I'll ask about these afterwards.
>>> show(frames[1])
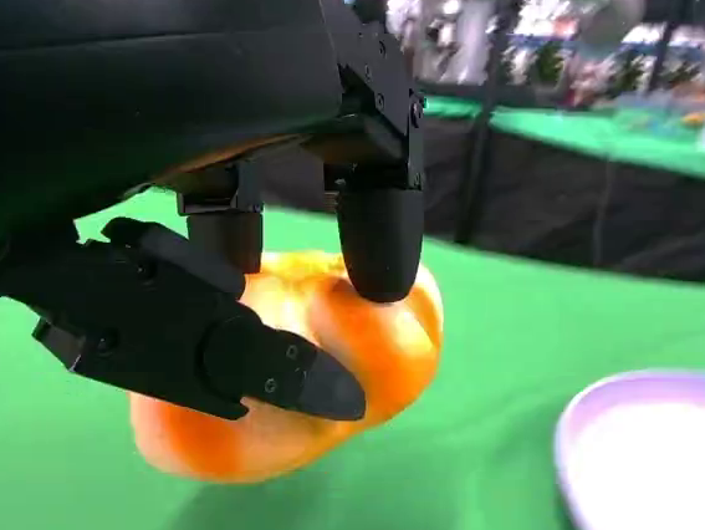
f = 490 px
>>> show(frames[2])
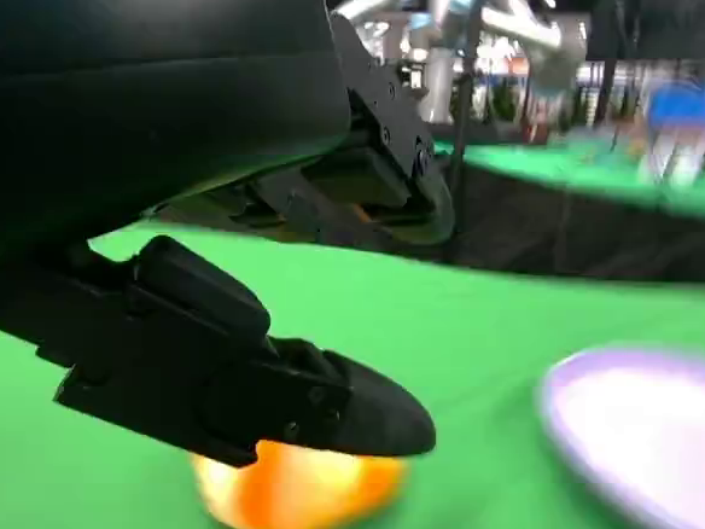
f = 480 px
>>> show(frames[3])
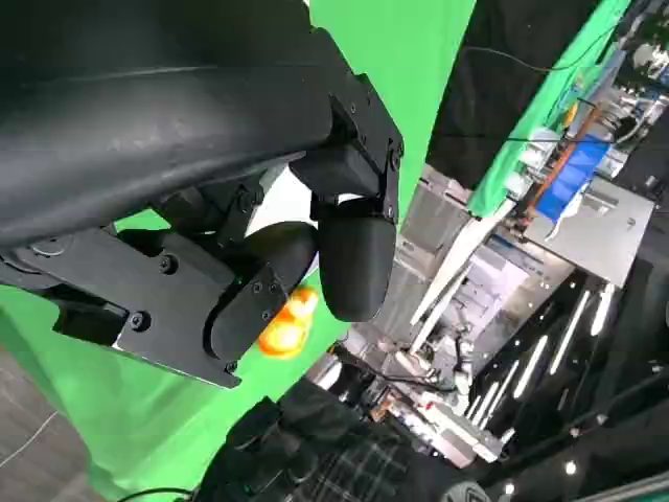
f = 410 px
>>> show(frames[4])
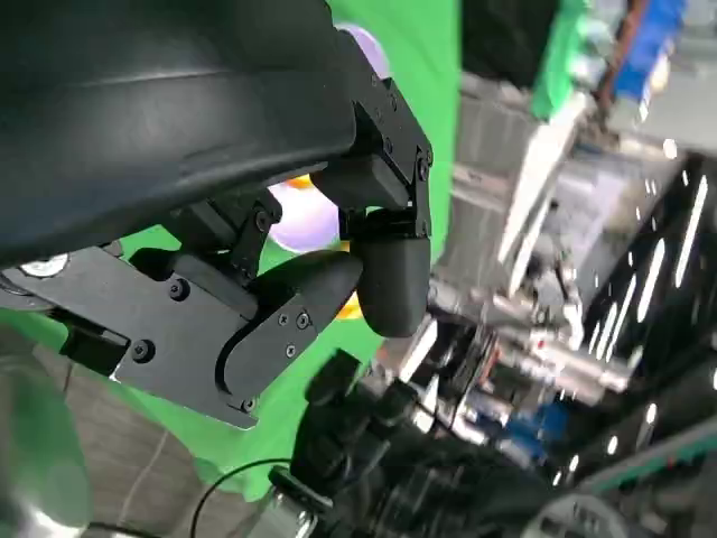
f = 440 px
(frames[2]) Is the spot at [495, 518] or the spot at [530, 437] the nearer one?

the spot at [495, 518]

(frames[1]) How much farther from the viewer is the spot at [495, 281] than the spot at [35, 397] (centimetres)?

~18.9 cm

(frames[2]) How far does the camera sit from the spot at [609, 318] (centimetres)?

~48.4 cm

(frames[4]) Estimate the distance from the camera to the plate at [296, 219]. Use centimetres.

~41.2 cm

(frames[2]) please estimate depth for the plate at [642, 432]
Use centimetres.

~29.9 cm

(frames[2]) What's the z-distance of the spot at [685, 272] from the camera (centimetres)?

~94.7 cm

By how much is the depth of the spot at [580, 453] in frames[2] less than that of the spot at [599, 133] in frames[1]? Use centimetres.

68.0 cm

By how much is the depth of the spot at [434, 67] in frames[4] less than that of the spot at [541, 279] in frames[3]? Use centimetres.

459.8 cm

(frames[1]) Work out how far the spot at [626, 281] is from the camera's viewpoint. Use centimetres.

~46.8 cm

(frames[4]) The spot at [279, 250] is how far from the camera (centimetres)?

~42.2 cm

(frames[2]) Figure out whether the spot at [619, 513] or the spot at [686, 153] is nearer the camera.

the spot at [619, 513]

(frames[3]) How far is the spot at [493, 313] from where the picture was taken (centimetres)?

~526.1 cm

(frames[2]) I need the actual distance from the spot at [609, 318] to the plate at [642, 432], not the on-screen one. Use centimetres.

~20.8 cm

